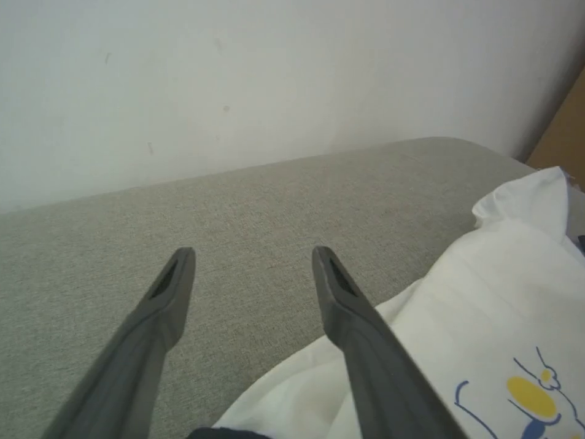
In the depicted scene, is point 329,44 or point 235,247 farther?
point 329,44

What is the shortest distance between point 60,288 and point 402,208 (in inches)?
12.42

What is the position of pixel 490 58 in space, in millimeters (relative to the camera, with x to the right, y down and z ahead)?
(414, -337, 649)

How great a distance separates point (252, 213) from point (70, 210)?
0.578ft

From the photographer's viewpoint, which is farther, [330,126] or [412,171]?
[330,126]

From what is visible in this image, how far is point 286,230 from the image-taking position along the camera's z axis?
0.279 meters

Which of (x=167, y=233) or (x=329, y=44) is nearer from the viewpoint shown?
(x=167, y=233)

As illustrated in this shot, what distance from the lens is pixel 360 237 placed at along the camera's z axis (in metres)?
0.282

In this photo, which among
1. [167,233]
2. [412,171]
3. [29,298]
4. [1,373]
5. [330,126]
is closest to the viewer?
[1,373]

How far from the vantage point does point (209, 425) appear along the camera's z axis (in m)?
0.150

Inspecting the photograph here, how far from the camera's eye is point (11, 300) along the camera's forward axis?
18.6 centimetres

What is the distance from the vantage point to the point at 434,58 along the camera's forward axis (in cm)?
58.1

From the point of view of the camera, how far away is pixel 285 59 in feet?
1.492

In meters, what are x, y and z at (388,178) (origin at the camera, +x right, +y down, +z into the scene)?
(0.119, -0.052, 0.393)

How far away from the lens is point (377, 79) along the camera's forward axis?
55.5 centimetres

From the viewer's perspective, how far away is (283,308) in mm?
210

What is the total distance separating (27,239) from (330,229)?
0.866 feet

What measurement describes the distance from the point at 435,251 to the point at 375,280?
0.075m

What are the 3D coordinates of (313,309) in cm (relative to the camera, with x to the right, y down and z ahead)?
(1.4, 6.2, 21.2)

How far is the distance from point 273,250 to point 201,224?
0.073 meters

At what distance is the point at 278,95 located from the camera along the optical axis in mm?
488

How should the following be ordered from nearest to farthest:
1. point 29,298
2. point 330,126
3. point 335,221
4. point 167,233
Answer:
point 29,298
point 167,233
point 335,221
point 330,126

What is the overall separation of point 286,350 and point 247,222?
12.9 cm
